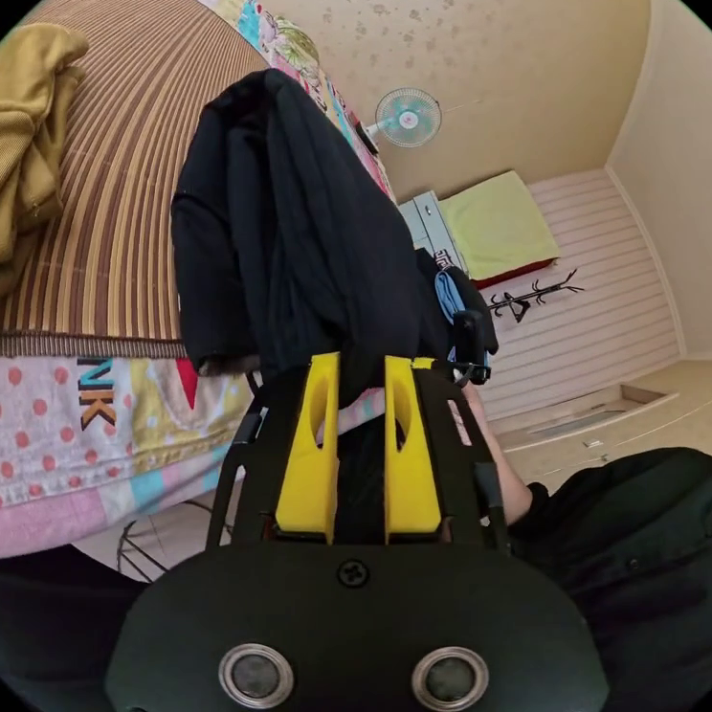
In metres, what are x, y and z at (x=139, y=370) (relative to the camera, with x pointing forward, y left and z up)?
(0.158, 0.157, -0.010)

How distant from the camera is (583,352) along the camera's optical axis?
2227mm

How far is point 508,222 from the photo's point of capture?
219.5cm

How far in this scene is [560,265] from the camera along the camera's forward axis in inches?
88.80

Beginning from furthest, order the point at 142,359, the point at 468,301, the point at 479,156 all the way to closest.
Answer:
the point at 479,156 > the point at 468,301 > the point at 142,359

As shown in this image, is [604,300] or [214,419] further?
[604,300]

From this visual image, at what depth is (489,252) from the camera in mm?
2320

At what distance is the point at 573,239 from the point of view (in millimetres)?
2168

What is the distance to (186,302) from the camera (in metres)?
0.187

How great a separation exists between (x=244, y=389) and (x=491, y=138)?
2.748 meters

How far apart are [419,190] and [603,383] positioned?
9.224 feet

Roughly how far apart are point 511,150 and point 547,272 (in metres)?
1.289

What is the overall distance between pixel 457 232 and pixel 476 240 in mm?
202

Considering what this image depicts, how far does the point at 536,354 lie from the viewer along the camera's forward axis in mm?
2463

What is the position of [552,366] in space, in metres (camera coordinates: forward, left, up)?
(2.392, -2.076, -0.095)

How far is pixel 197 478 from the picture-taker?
206 mm

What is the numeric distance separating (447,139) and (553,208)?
152.2 cm

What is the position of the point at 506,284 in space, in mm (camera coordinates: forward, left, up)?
(2509, -1574, 757)

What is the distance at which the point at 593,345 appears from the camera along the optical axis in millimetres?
2167

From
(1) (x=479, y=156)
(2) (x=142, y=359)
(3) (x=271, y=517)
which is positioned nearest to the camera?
(3) (x=271, y=517)

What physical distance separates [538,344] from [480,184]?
5.827 ft

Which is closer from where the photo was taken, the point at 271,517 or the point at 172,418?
the point at 271,517

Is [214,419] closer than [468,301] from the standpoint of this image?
Yes
